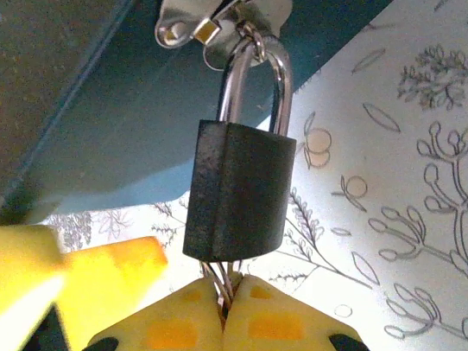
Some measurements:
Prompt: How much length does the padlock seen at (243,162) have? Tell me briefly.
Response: Looks like 5.0 cm.

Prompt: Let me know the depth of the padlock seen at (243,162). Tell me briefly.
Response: It's about 7.3 cm away.

